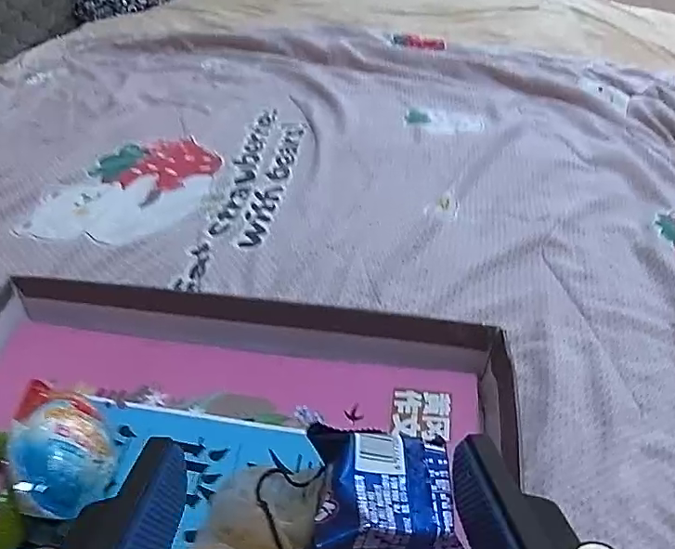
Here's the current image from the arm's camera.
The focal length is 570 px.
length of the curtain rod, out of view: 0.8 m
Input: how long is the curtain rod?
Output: the curtain rod is 0.8 m long.
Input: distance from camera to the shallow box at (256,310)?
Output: about 12.2 inches
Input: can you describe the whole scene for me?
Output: an open box sits on a pale pinkish bed cover printed with strawberries, white bears and some lettering. inside it are pink and blue printed booklets or sheets, a shiny blue packet, a round wrapped item and a pale lumpy thing with a dark cord or line across it. two dark gripper fingers reach in from the bottom of the view.
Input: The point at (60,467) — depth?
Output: about 8.1 inches
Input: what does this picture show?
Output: a gripper reaching over an open box of small items, including a blue packet, on a bed with a strawberry and bear print cover.
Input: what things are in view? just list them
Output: bed cover, open box, blue packet, round wrapped item, pink and blue printed items, pale lumpy item, gripper fingers
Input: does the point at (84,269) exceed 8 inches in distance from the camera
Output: yes
